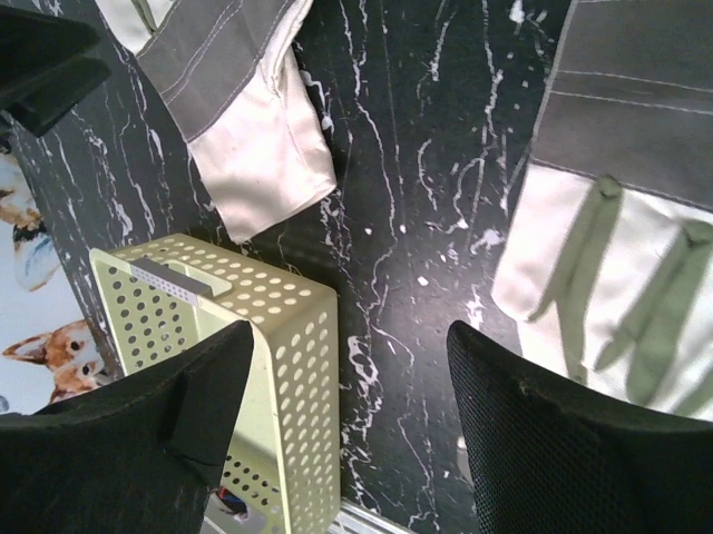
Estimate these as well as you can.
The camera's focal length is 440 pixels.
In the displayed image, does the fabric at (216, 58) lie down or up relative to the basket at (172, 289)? up
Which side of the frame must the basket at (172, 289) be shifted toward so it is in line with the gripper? right
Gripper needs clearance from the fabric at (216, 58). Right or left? right
